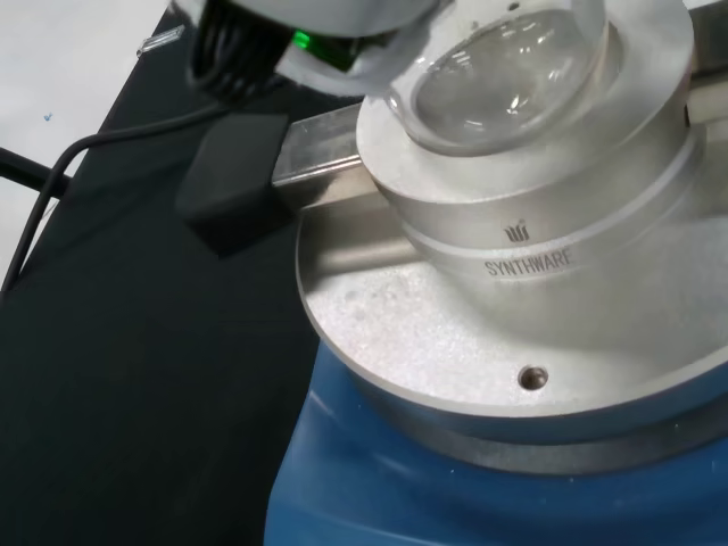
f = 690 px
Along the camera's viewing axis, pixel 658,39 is 5.7 inches out.
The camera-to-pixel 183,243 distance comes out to 15.4 inches.
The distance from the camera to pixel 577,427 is 5.5 inches.
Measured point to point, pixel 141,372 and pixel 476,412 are 9.4 inches apart.
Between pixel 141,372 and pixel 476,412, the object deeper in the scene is pixel 141,372.
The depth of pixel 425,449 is 7.0 inches.
